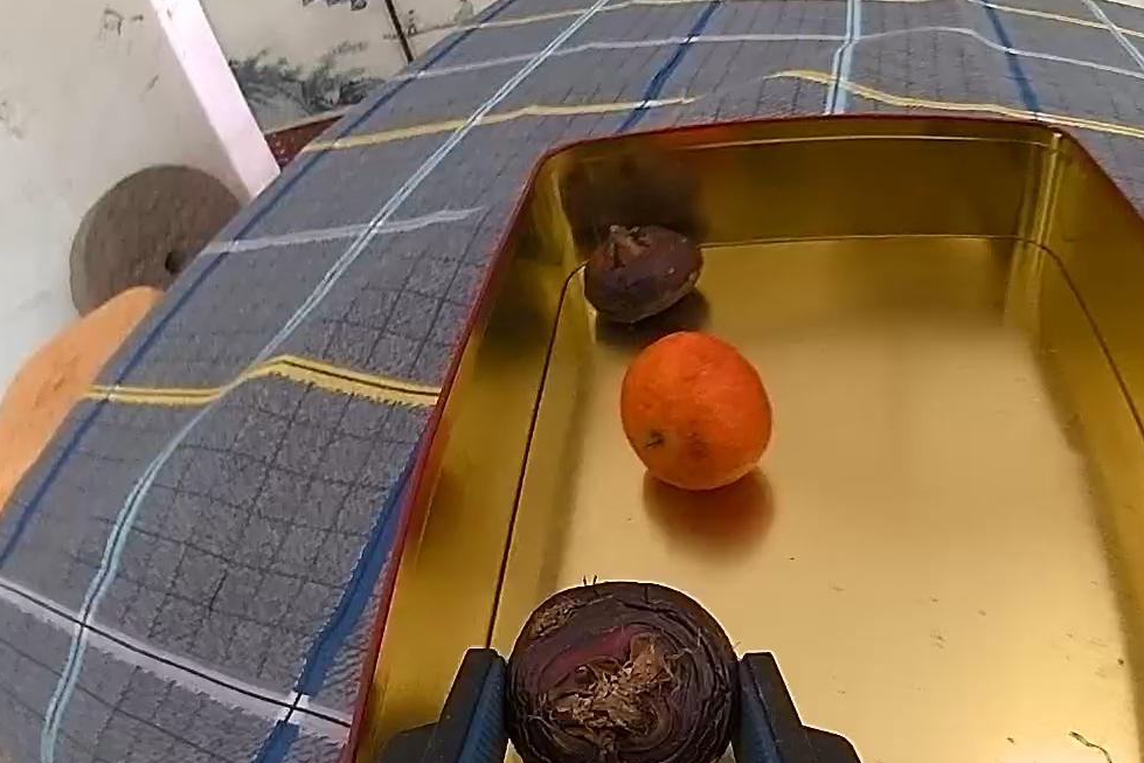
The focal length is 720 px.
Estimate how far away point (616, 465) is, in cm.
19.4
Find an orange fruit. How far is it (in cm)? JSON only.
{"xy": [693, 401], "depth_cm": 15.5}
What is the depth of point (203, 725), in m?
0.163
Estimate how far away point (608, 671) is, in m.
0.105
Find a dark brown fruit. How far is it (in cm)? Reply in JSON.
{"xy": [622, 674], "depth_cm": 10.5}
